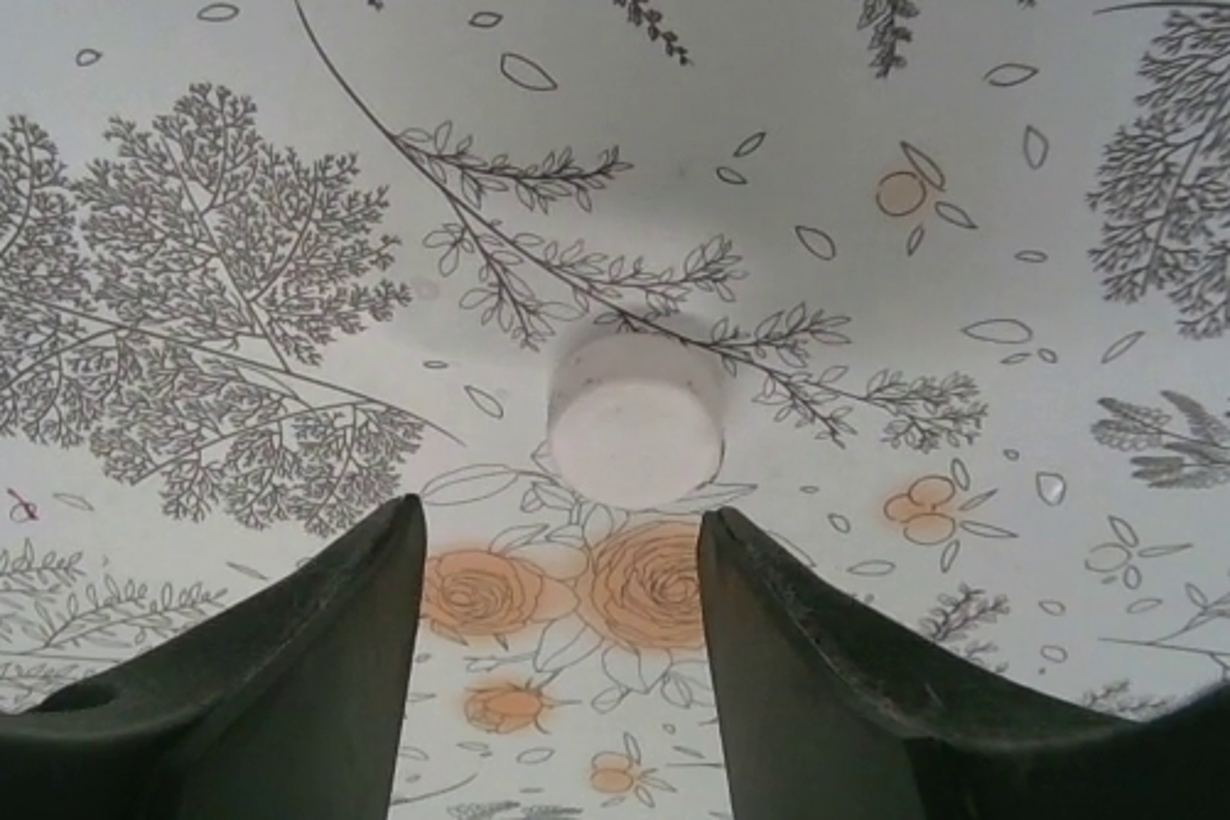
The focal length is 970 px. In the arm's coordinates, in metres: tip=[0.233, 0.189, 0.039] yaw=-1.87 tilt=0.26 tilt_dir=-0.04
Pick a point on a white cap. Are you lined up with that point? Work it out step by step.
White cap: at (637, 413)
Going straight down, the gripper lands at: (563, 451)
Error right in the image ~ 0.012 m
Error up in the image ~ 0.008 m
Image right, in the arm's axes = (cos(yaw), sin(yaw)) = (cos(-1.87), sin(-1.87)) = (-0.295, -0.956)
Image up, in the arm's axes = (-sin(yaw), cos(yaw)) = (0.956, -0.295)
Move = error right * image right + error up * image up = 0.012 * (-0.295, -0.956) + 0.008 * (0.956, -0.295) = (0.004, -0.014) m
New position = tip + move = (0.233, 0.189) + (0.004, -0.014) = (0.237, 0.175) m
Length of the move = sqrt(0.004**2 + (-0.014)**2) = 0.015 m
Lined up (within 0.02 m)? 0.015 < 0.02, so yes
